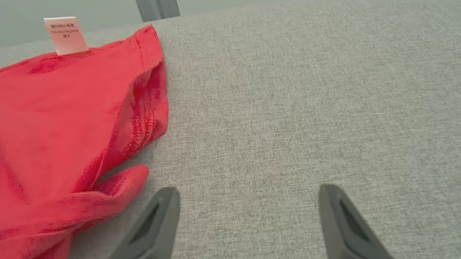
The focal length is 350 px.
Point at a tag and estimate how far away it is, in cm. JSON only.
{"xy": [62, 26], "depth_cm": 28.0}
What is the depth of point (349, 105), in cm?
21.5
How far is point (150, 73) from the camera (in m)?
0.242
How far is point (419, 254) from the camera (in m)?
0.146
